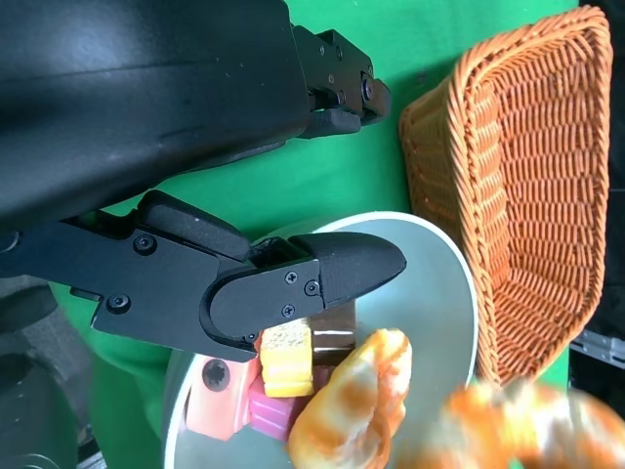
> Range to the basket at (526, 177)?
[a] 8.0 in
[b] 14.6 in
[b] 14.6 in
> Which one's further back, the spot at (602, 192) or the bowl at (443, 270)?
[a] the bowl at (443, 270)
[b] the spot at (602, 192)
[b] the spot at (602, 192)
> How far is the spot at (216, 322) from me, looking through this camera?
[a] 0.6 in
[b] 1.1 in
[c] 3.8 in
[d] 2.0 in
[c] 3.8 in
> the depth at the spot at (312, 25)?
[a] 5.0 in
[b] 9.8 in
[b] 9.8 in
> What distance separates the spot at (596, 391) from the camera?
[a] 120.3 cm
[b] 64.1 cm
[a] 120.3 cm
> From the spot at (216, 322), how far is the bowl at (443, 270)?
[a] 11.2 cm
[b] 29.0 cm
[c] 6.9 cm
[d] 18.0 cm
[d] 18.0 cm
